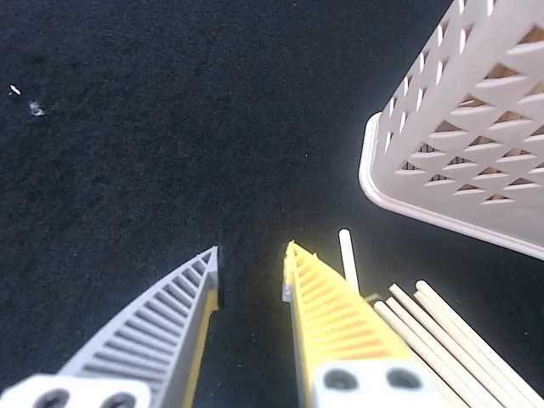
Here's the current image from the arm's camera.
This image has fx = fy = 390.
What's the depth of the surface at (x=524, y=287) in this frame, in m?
About 0.207m

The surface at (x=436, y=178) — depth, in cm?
About 19.3cm

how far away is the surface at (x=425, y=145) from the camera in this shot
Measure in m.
About 0.183m

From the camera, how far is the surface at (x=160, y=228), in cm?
About 18.7cm

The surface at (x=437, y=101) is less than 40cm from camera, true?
Yes

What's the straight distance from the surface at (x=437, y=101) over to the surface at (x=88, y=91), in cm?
About 18.0cm

